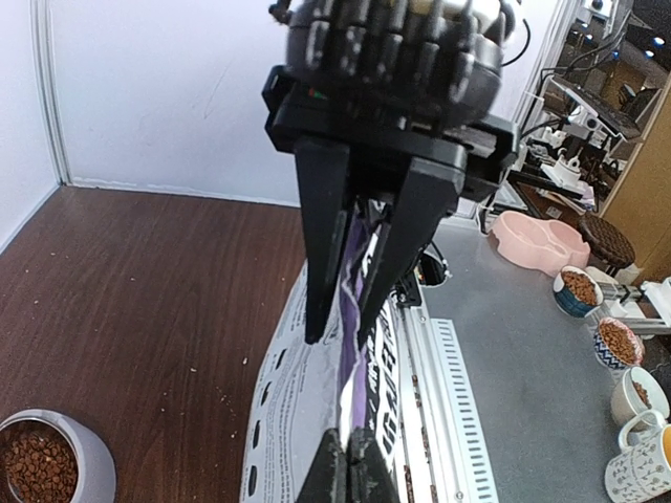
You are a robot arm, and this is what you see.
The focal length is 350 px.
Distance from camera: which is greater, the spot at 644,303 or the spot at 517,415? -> the spot at 644,303
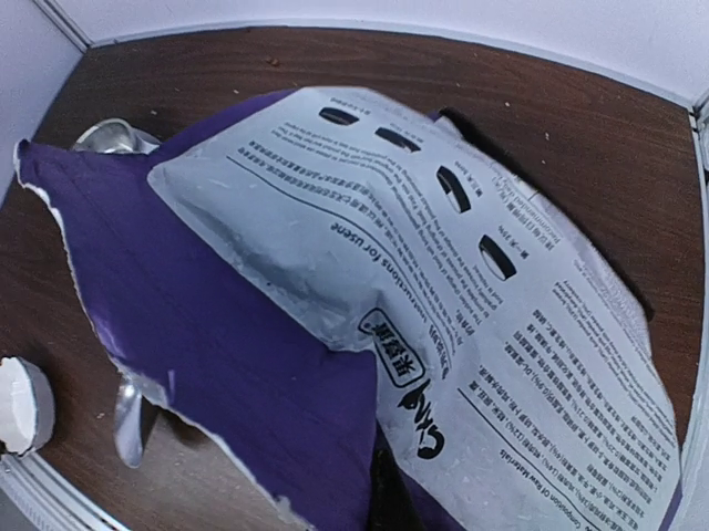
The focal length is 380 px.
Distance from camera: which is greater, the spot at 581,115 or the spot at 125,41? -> the spot at 125,41
